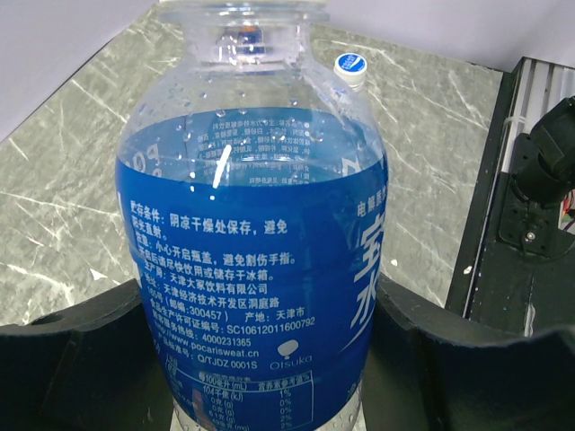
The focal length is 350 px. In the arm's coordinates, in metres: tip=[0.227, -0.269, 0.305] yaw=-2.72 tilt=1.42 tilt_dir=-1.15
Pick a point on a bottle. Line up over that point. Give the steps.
Bottle: pixel (252, 162)
Going straight down, the gripper lands at: (272, 259)
Offset right in the picture ≈ 0.003 m
Offset up in the picture ≈ -0.018 m (as if seen from straight overhead; perspective puts the point's pixel above the landing spot)
Picture right, in the arm's axes = (cos(yaw), sin(yaw)) = (cos(-2.72), sin(-2.72)) = (-0.912, -0.409)
Picture up, in the arm's axes = (-sin(yaw), cos(yaw)) = (0.409, -0.912)
Move = offset right × picture right + offset up × picture up = 0.003 × (-0.912, -0.409) + (-0.018) × (0.409, -0.912) = (-0.010, 0.015) m
Goal = tip + move = (0.227, -0.269) + (-0.010, 0.015) = (0.217, -0.254) m
Length of the move = √((-0.010)² + 0.015²) = 0.018 m
Lined up before the move (within 0.02 m)? 0.018 < 0.02, so yes
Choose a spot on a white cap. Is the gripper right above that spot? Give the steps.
White cap: pixel (350, 66)
Going straight down, the gripper lands at: (272, 259)
Offset right in the picture ≈ 0.060 m
Offset up in the picture ≈ 0.221 m
Picture right, in the arm's axes = (cos(yaw), sin(yaw)) = (cos(-2.72), sin(-2.72)) = (-0.912, -0.409)
Picture up, in the arm's axes = (-sin(yaw), cos(yaw)) = (0.409, -0.912)
Move = offset right × picture right + offset up × picture up = 0.060 × (-0.912, -0.409) + 0.221 × (0.409, -0.912) = (0.036, -0.226) m
Goal = tip + move = (0.227, -0.269) + (0.036, -0.226) = (0.263, -0.495) m
Length of the move = √(0.036² + (-0.226)²) = 0.229 m
Lined up (within 0.02 m)? 0.229 ≥ 0.02, so no
